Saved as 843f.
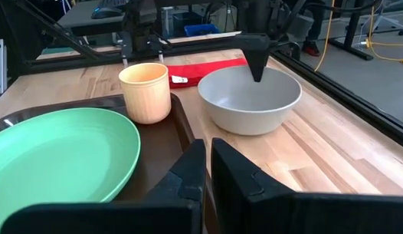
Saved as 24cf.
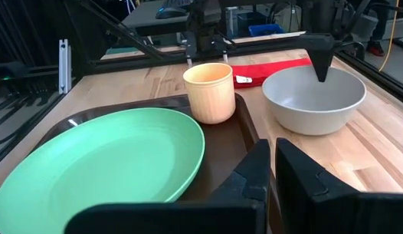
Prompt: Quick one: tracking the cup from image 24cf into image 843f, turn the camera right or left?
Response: Left

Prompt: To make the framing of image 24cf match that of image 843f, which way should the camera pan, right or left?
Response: Right

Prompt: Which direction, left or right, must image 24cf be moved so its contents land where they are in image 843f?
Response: Left

